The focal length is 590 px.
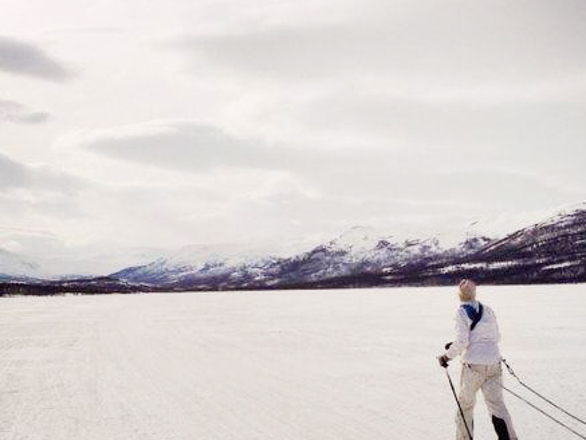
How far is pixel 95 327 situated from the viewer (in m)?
27.4

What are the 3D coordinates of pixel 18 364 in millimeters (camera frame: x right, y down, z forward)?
(-6960, 3703, 15412)

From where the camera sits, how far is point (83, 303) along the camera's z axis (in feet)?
203

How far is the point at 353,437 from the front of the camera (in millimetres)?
7575

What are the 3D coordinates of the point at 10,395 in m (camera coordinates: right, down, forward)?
(-5.22, 3.27, 11.21)

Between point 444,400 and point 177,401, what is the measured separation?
4601mm

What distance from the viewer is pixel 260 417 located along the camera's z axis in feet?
29.1

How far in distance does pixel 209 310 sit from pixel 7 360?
28.0 metres

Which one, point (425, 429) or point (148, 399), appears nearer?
point (425, 429)

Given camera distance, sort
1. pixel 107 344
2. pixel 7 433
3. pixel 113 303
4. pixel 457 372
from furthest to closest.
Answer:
pixel 113 303 → pixel 107 344 → pixel 457 372 → pixel 7 433

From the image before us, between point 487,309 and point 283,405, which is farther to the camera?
point 283,405

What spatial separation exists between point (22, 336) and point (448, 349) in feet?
69.5

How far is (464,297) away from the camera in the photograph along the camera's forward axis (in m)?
7.07

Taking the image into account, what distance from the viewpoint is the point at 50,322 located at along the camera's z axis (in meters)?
31.7

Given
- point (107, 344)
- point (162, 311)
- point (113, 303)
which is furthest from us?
point (113, 303)

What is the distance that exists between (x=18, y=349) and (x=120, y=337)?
4214 millimetres

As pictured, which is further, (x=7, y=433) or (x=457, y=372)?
(x=457, y=372)

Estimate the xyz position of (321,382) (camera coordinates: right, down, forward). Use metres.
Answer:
(0.59, 3.31, 11.73)

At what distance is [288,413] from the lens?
9077 millimetres

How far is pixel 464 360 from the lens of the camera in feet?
22.6

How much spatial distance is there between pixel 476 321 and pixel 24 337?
2073 cm

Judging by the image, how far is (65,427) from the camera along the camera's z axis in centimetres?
863

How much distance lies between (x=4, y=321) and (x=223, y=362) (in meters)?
23.5
